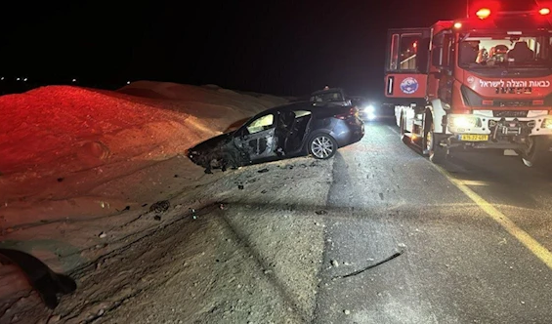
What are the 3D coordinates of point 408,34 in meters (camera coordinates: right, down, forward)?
(3.70, -3.55, 12.10)

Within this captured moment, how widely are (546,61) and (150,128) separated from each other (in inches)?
402

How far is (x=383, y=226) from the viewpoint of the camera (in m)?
5.81

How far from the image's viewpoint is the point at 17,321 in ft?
12.9

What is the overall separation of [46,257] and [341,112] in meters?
7.14

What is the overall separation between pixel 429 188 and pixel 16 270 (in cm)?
645

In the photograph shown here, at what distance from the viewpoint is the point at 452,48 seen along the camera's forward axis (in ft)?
30.4

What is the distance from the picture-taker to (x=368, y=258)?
4839 millimetres

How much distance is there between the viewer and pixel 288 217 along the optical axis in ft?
20.6

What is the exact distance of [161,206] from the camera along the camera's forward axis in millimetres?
7378

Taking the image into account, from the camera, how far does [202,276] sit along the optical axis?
4.51 m

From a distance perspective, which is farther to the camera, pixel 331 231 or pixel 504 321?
pixel 331 231

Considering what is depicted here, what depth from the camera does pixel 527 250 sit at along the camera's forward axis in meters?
4.92

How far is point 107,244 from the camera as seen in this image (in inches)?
229

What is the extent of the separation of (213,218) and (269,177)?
9.39ft

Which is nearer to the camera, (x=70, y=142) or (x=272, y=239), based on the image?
(x=272, y=239)

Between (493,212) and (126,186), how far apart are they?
6.53 m

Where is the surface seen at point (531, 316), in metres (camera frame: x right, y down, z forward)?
(2.13, 1.29, 3.61)

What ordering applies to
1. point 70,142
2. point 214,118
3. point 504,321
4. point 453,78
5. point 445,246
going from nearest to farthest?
1. point 504,321
2. point 445,246
3. point 453,78
4. point 70,142
5. point 214,118

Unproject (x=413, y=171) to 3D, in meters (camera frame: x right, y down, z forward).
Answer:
(2.97, 0.20, 9.37)

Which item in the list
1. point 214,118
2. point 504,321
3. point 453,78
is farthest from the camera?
point 214,118

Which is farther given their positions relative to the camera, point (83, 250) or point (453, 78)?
point (453, 78)

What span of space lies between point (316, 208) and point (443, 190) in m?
2.47
